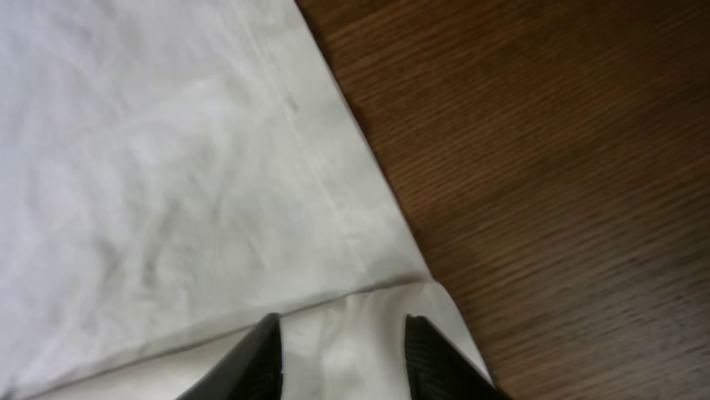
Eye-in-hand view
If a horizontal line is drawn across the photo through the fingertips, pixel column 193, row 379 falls below it.
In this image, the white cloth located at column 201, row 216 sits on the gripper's left.
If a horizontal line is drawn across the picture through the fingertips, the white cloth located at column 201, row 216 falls above it.
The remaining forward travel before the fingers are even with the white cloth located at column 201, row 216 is 2.7 in.
